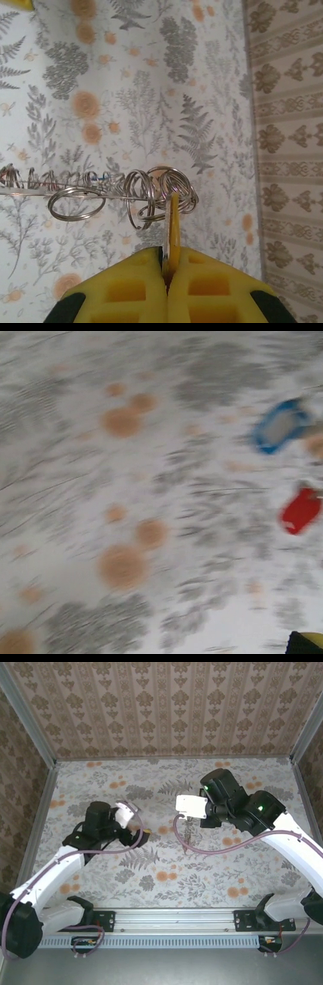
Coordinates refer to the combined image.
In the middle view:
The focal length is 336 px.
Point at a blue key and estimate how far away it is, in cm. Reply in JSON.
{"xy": [280, 425], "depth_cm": 37.6}
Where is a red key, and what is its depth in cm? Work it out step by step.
Position in the image: (301, 510)
Edges: (290, 502), (313, 520)
Size in the image = sqrt((313 - 290)**2 + (520 - 502)**2) = 29 px
Real size ~ 2.6 cm
Distance from the camera = focal length * real size / size in the image = 336 * 2.6 / 29 = 30.1 cm
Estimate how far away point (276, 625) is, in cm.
26.3
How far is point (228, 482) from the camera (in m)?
0.333
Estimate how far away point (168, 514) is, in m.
0.313
